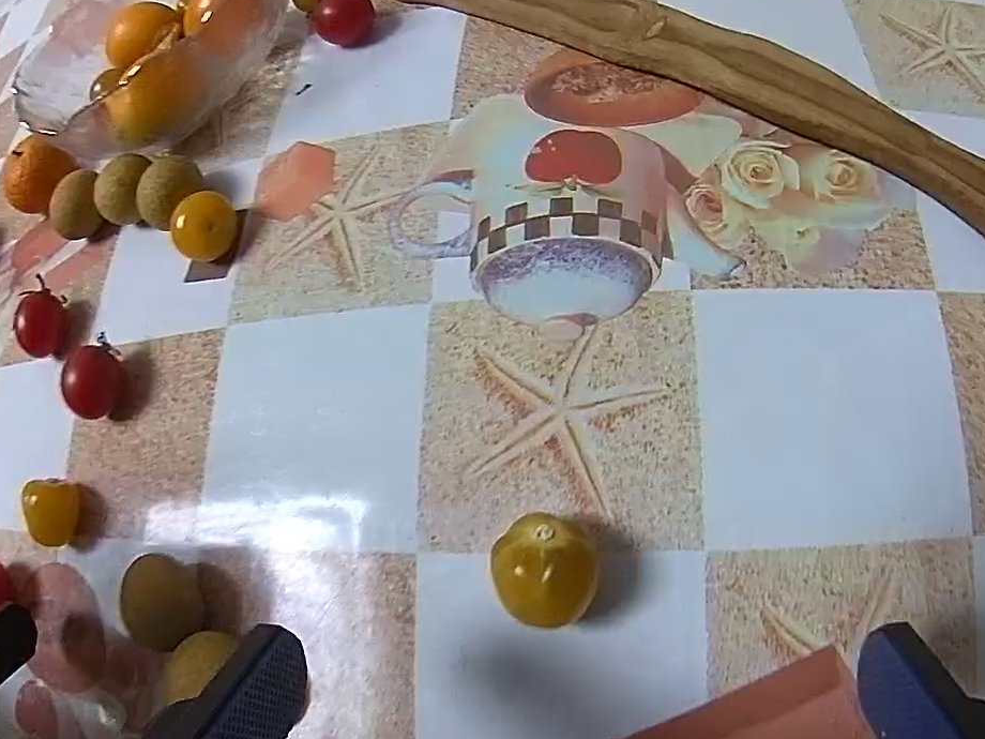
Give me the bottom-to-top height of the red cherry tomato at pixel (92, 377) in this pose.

1.9 centimetres.

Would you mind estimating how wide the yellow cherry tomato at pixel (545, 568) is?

2.2 centimetres.

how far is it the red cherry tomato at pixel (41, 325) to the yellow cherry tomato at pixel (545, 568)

19.4 centimetres.

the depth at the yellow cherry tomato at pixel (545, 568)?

12.7 centimetres.

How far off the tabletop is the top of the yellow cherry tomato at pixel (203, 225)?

1.8 centimetres.

